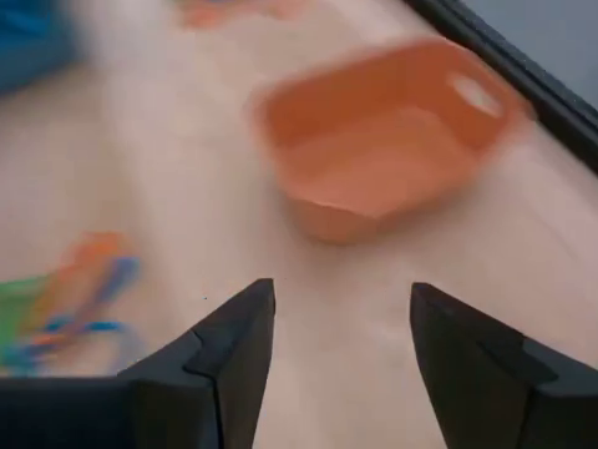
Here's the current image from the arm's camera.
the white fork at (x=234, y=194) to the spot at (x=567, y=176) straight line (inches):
white fork not found
